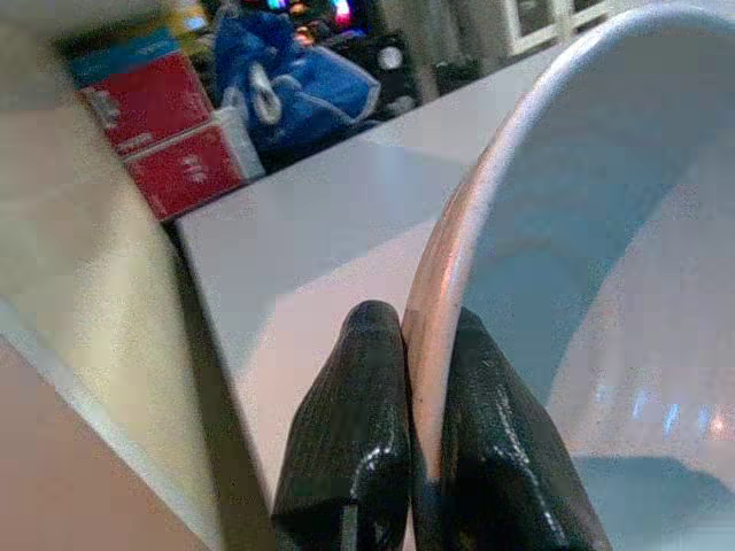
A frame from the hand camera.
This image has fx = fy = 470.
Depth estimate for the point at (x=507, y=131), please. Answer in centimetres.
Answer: 6.8 cm.
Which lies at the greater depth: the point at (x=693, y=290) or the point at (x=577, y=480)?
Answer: The point at (x=693, y=290).
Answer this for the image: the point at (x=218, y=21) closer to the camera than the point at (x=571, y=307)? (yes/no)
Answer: No.
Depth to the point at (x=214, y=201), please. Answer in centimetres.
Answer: 78.0 cm.
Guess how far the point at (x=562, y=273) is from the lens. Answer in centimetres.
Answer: 13.8 cm.
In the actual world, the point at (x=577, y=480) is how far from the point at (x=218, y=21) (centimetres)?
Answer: 93.0 cm.
